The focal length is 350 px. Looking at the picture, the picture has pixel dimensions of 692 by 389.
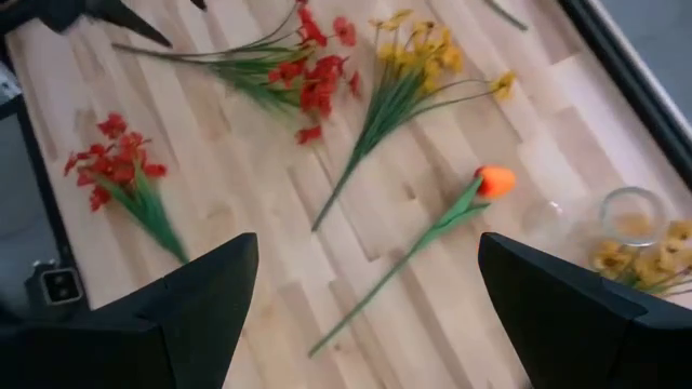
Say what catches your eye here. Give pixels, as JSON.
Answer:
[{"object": "empty glass vase", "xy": [634, 211]}]

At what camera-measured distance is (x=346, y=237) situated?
0.432m

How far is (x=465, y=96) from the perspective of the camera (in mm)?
437

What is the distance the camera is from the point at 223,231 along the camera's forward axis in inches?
17.91

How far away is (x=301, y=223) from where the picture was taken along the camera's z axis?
443mm

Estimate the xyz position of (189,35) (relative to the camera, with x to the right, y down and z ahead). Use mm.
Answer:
(-225, -226, 506)

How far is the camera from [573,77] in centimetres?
42.2

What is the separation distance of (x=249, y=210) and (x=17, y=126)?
15.51 inches

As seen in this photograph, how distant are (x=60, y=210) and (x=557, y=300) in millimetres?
613

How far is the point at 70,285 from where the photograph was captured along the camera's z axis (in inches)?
17.68

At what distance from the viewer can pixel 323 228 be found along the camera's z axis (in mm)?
438

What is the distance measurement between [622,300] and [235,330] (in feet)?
0.277

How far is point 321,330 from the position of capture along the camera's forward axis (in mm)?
420

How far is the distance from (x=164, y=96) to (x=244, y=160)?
6.22 inches

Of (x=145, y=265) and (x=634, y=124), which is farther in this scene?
(x=145, y=265)

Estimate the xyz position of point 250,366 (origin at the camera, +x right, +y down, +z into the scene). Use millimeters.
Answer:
(-115, 214, 425)

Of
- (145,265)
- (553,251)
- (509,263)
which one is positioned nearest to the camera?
(509,263)

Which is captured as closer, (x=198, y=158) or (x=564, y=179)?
(x=564, y=179)
